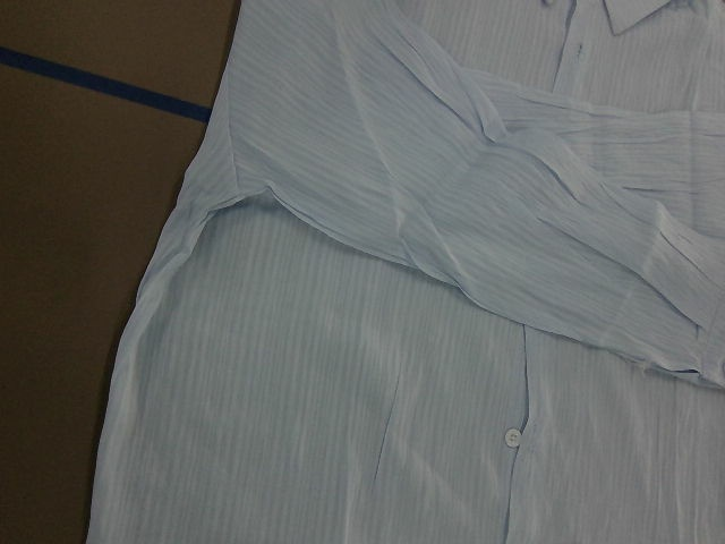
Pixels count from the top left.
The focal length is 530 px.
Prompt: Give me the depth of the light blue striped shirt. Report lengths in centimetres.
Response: 35.7

